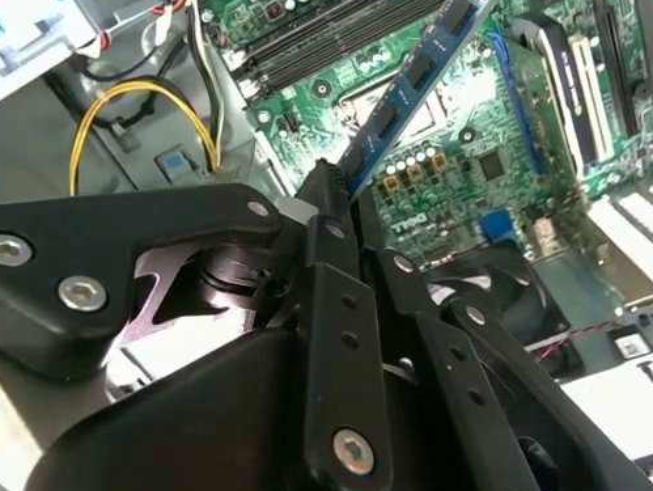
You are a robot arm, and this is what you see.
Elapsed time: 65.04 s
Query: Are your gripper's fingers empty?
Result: No
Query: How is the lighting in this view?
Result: It is bright, with some pale areas washed out and the gripper looking dark.
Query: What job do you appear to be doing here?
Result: Handling a memory module inside a computer
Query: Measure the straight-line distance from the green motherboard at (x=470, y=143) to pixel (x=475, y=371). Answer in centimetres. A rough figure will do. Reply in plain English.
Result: 29 centimeters
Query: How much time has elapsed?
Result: The elapsed time is 65.04 s.
